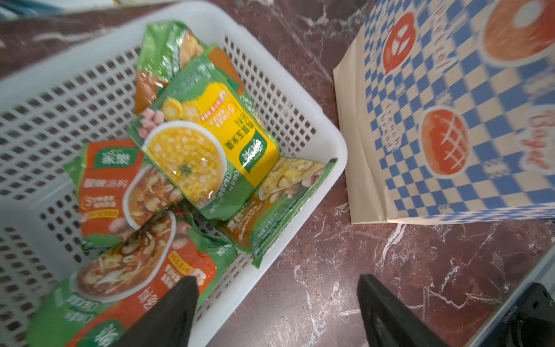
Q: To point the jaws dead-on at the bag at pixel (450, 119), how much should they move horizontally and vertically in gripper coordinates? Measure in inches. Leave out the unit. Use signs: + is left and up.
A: [-5.4, 2.1]
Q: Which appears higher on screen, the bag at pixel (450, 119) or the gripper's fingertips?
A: the bag at pixel (450, 119)
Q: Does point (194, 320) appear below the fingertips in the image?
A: yes
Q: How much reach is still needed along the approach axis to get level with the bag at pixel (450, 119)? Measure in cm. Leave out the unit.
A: 9.2
